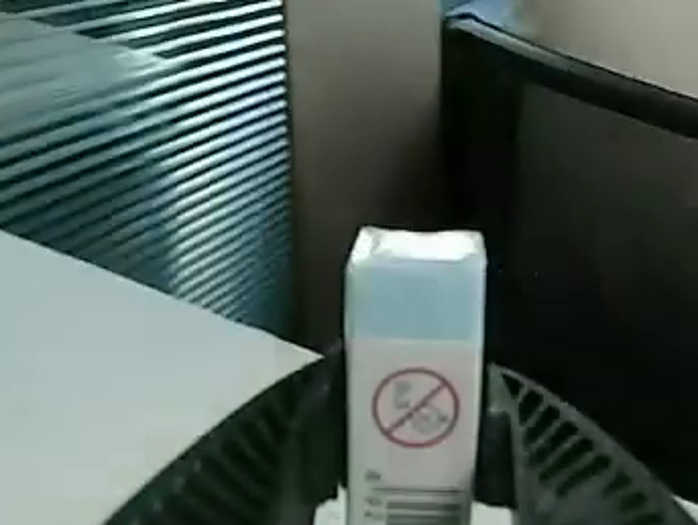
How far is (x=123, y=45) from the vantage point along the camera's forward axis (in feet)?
3.451

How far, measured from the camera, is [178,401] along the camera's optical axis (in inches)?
24.34

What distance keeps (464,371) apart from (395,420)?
12mm

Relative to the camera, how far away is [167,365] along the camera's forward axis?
0.652m

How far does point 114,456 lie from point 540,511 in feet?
1.655

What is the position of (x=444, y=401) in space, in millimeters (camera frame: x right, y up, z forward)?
(14, -20, 132)

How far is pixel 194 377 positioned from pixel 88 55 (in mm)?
514

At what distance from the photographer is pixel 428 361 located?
0.428 ft

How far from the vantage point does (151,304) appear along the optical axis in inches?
28.13

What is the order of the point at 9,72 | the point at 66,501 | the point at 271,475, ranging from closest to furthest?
the point at 271,475, the point at 66,501, the point at 9,72

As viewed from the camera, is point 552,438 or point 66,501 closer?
point 552,438

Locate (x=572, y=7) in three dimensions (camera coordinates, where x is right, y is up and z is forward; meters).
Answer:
(0.199, 0.229, 0.799)

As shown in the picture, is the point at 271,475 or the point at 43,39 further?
the point at 43,39

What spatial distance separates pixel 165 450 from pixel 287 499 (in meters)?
0.489

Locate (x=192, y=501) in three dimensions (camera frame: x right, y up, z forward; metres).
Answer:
(-0.017, -0.027, 0.108)

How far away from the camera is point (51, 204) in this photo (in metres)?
1.037

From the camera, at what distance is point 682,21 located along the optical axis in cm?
74.1

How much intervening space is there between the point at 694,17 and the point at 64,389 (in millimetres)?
563

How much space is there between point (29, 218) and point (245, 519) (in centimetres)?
97.4

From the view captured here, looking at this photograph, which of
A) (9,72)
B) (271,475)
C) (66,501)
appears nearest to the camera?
(271,475)

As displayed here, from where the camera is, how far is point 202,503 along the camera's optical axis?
10.7cm

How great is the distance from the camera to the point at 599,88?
2.288 feet
